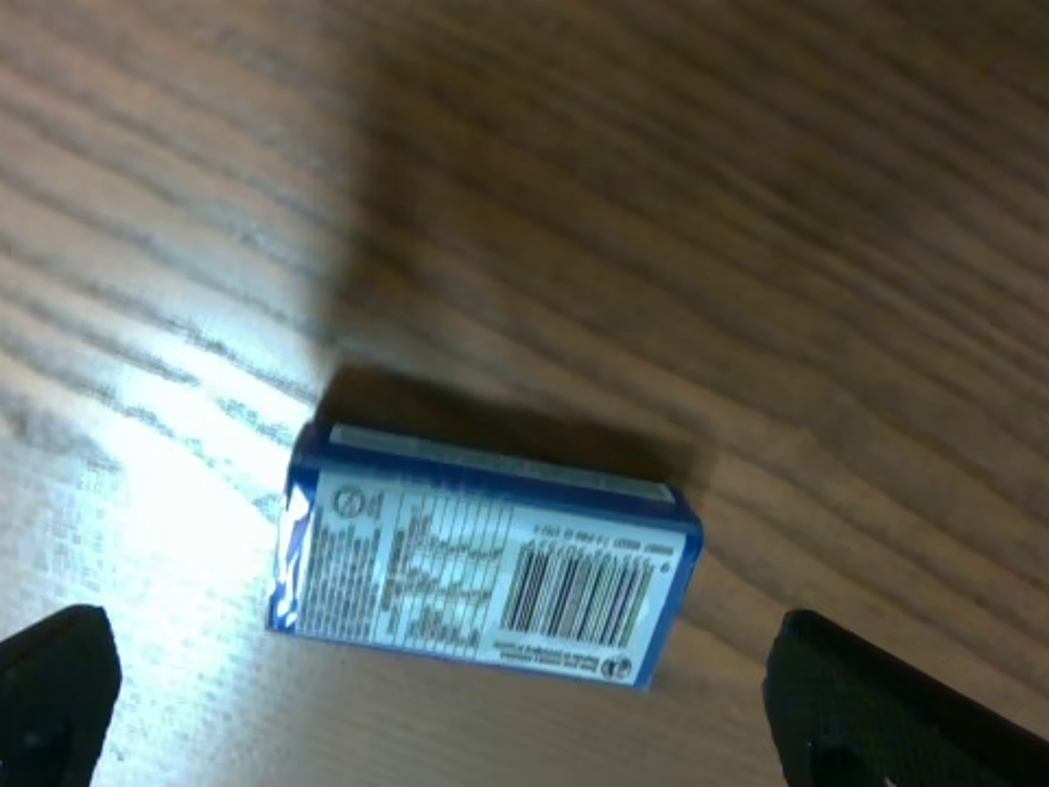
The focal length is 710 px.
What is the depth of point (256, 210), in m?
0.13
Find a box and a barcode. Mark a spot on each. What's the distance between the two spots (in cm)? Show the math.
Box: at (466, 556), depth ≈ 12.9 cm
Barcode: at (578, 589), depth ≈ 13.1 cm
Gap across the image ≈ 2.2 cm
Depth gap = 13.1 − 12.9 = 0.2 cm
Total distance = √(gap across the image² + depth gap²) = √(2.2² + 0.2²) = 2.2 cm
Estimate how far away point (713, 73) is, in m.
0.12
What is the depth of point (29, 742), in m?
0.08
